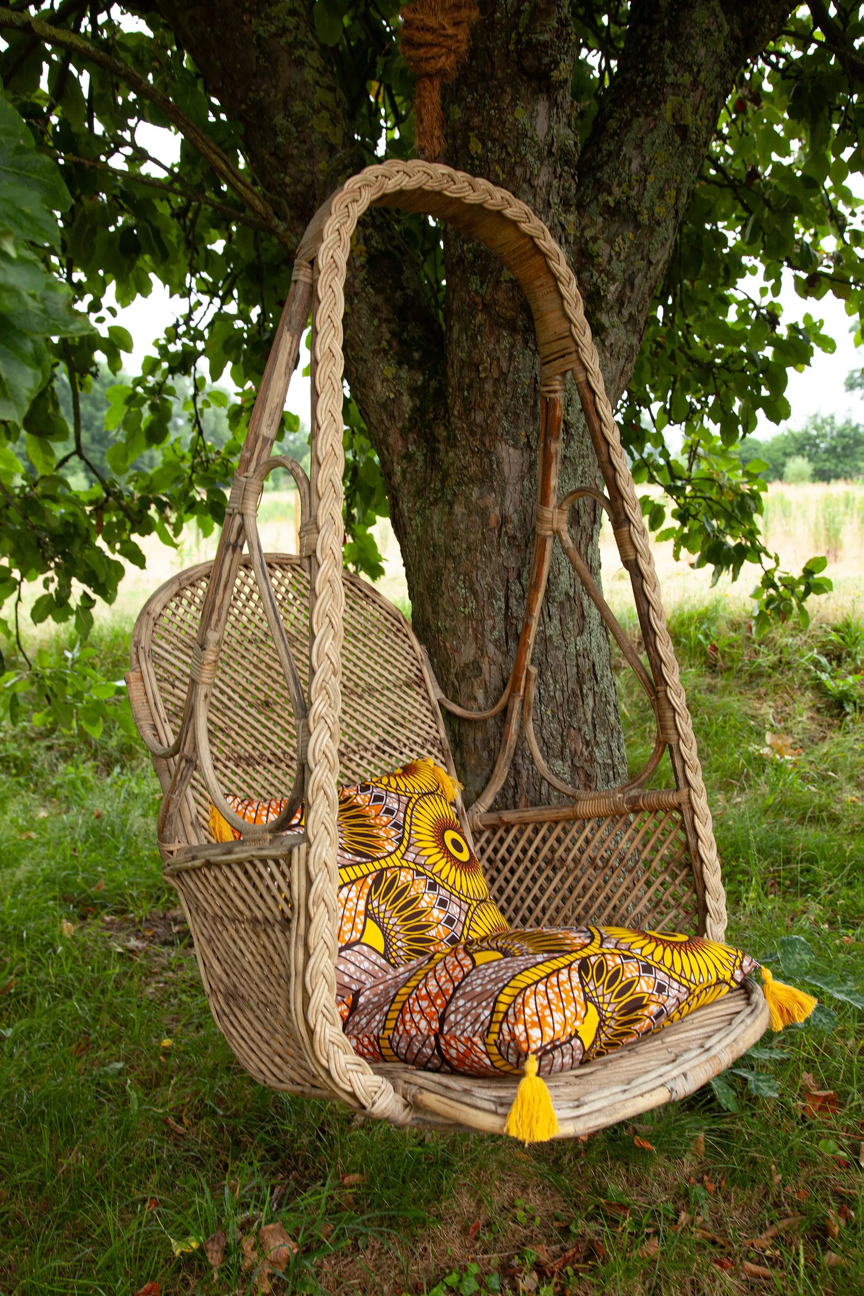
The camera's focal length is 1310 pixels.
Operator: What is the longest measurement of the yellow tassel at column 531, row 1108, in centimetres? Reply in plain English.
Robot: End to end, the yellow tassel at column 531, row 1108 spans about 9.5cm.
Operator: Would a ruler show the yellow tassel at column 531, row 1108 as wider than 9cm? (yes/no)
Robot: no
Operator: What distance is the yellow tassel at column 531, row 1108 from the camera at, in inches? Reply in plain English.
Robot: Measured from the camera, the yellow tassel at column 531, row 1108 is 56.6in away.
